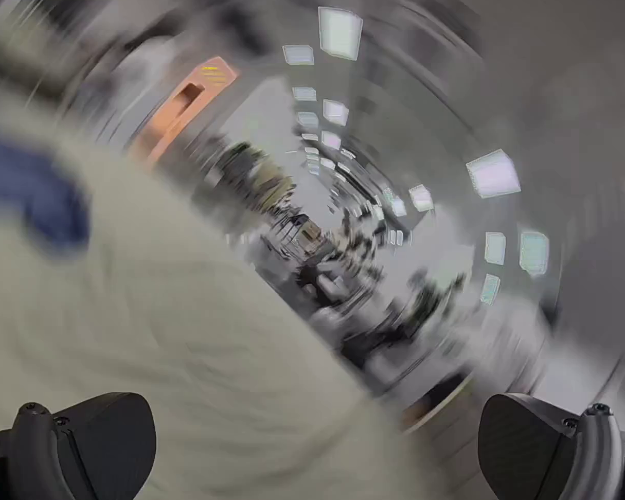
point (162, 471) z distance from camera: 9 in.
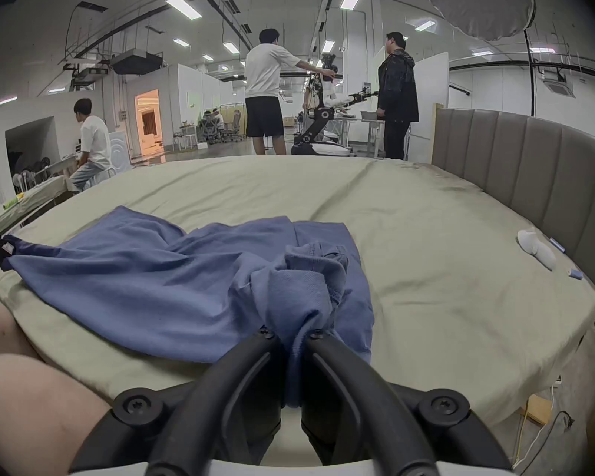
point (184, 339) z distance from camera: 5 in.
